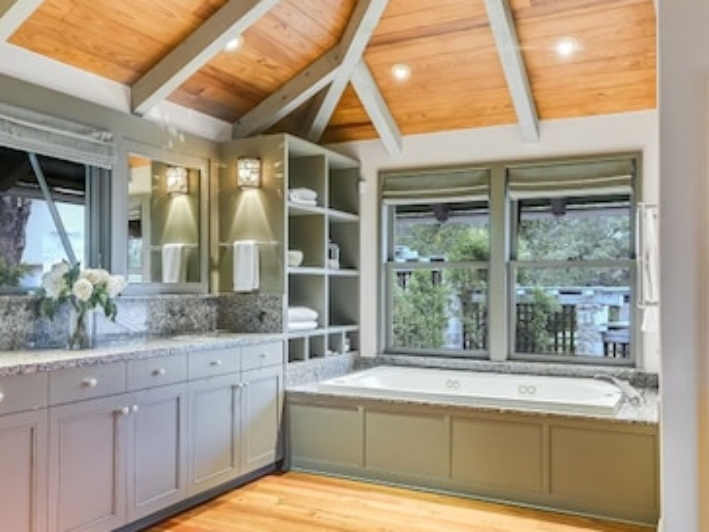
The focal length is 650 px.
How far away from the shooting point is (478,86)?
4.63 metres

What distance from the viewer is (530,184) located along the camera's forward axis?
4.88 meters

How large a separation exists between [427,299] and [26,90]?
322cm

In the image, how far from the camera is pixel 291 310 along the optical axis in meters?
4.61

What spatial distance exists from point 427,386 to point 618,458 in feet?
5.29

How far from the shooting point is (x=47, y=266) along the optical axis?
346 centimetres

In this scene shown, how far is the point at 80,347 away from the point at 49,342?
9.4 inches

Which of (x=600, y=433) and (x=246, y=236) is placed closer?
(x=600, y=433)

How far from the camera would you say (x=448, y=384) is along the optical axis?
4732mm

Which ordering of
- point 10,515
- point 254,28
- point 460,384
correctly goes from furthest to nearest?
point 460,384 → point 254,28 → point 10,515

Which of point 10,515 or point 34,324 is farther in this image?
point 34,324

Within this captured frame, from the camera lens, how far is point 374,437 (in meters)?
4.11

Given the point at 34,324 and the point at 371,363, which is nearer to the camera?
the point at 34,324

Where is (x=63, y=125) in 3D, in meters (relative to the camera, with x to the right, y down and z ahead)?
(-1.58, -0.76, 3.51)

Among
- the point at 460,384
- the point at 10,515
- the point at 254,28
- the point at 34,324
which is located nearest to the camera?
the point at 10,515

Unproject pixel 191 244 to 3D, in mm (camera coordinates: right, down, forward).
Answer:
(-1133, -144, 4511)

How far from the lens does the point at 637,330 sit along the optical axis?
15.2ft

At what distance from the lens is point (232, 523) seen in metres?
3.36

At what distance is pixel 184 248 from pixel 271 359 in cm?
99

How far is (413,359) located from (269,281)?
4.60 ft

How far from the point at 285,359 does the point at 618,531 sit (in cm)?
222

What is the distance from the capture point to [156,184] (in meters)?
4.25

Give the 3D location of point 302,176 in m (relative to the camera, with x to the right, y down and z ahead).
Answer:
(-0.41, -0.69, 5.09)
